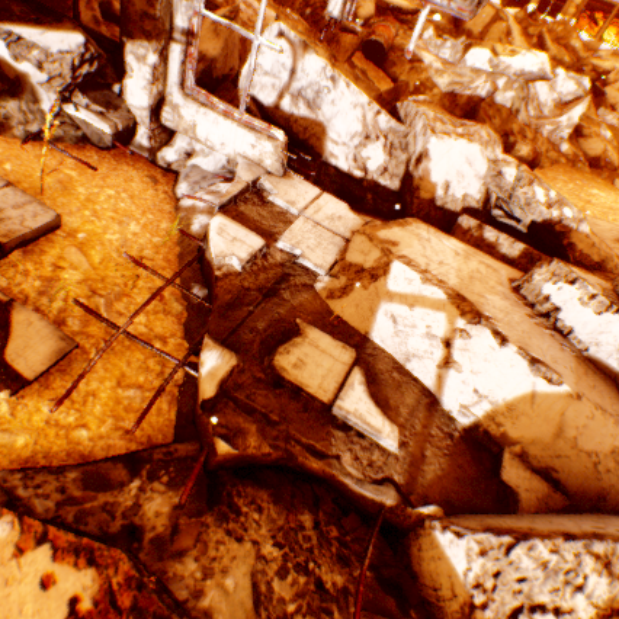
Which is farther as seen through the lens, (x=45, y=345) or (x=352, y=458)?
(x=45, y=345)

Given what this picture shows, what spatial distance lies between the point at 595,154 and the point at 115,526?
40.6 feet

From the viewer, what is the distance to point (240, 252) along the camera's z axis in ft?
12.3

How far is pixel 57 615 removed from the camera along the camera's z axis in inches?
82.1

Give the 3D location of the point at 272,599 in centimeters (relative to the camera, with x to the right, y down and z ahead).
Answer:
(-19, 146, 249)

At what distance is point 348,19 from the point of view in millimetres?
3556

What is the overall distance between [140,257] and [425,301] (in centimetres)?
255

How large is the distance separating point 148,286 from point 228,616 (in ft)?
8.64

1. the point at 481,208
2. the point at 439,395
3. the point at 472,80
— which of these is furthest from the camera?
the point at 472,80

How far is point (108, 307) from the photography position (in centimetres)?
373

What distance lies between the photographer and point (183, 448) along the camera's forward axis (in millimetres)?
3192

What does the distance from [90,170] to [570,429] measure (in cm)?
470

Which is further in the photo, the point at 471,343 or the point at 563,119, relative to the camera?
the point at 563,119

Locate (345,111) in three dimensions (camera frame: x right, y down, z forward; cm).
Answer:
(42, -232, 525)

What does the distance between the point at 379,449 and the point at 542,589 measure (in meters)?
1.05

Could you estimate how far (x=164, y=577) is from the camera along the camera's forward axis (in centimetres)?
242

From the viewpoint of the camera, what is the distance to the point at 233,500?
9.49ft

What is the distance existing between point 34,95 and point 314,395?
404cm

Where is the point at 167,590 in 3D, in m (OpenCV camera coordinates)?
(-0.68, 1.33, 2.32)

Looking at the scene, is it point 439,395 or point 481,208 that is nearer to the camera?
point 439,395

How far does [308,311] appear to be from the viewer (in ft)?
11.9

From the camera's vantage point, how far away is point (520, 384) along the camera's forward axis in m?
3.42

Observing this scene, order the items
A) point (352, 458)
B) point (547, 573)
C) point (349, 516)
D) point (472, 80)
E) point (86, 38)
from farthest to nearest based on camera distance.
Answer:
point (472, 80)
point (86, 38)
point (349, 516)
point (352, 458)
point (547, 573)
